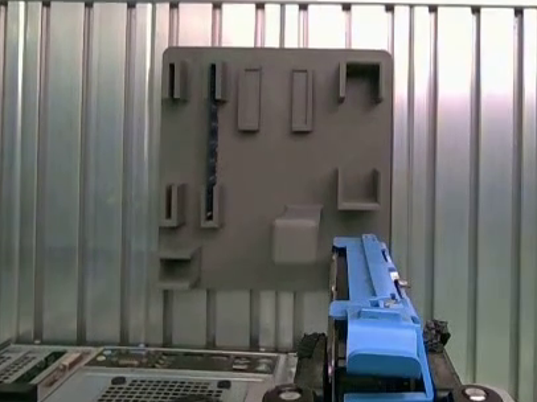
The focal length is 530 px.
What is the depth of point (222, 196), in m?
0.462
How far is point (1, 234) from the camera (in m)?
0.472
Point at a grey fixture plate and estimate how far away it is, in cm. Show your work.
Pixel: (274, 156)
Edges: (274, 48), (274, 288)
Size in the image = 288 − 48 = 240 px
Actual size ≈ 21.5 cm
Distance = focal length × actual size / size in the image = 530 × 21.5 / 240 = 47.5 cm
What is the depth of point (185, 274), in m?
0.440
